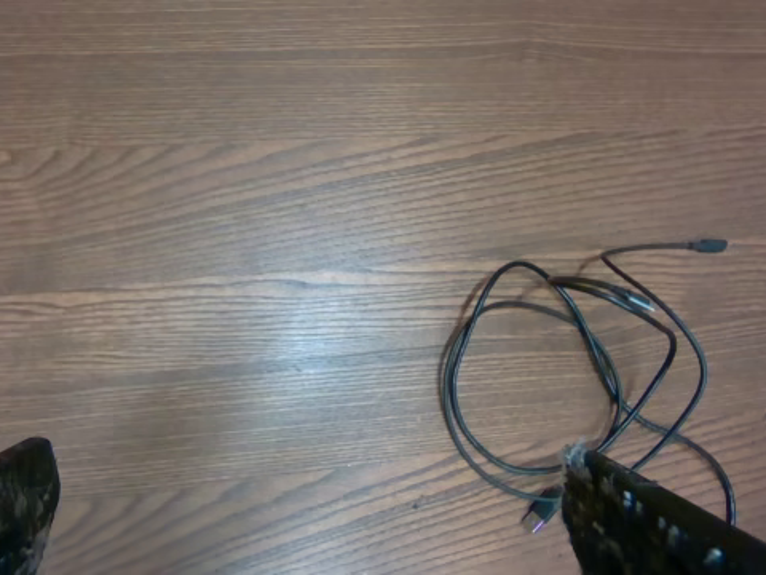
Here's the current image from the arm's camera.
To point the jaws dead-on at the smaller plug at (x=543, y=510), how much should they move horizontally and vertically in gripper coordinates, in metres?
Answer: Shift 0.188m right and 0.285m down.
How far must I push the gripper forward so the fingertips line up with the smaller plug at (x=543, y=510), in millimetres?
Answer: Still 236mm.
